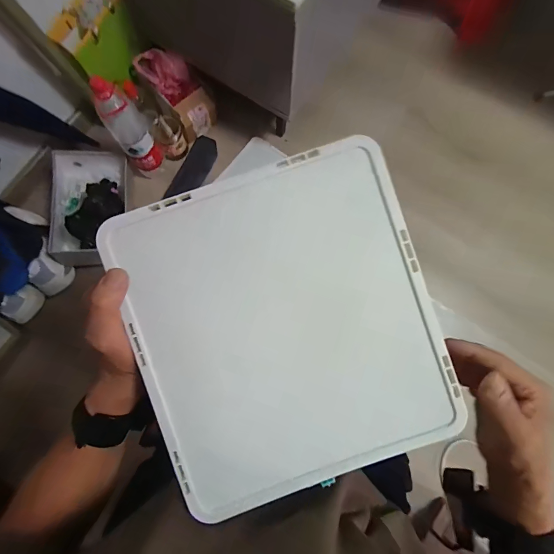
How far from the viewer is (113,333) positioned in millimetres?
246

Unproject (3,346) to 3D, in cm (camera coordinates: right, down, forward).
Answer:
(-65.7, 16.7, 75.8)

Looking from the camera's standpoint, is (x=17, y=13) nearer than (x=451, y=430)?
No

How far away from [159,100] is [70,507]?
895mm

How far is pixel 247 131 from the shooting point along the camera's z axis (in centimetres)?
97.6

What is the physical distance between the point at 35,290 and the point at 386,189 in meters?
0.861

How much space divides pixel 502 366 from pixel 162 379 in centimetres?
29.5

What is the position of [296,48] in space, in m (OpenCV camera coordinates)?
(0.039, -0.447, 0.616)

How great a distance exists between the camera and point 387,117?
0.977m

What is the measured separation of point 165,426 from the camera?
0.258 meters

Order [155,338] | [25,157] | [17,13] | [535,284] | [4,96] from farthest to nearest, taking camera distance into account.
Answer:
1. [535,284]
2. [25,157]
3. [4,96]
4. [17,13]
5. [155,338]

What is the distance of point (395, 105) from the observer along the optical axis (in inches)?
37.61

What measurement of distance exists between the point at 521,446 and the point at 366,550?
0.484ft

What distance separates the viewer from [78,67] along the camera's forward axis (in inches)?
29.10

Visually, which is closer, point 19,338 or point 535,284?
point 19,338

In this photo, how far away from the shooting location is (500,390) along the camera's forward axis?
0.839 ft

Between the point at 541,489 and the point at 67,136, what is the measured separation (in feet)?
3.911

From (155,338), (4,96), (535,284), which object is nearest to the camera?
(155,338)

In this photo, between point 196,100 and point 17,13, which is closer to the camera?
point 17,13

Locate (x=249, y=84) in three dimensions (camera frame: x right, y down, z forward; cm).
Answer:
(-7.5, -51.9, 85.1)

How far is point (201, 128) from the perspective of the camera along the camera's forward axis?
0.933m

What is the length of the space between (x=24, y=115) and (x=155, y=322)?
2.883 feet

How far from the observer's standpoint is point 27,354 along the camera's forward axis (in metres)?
0.812
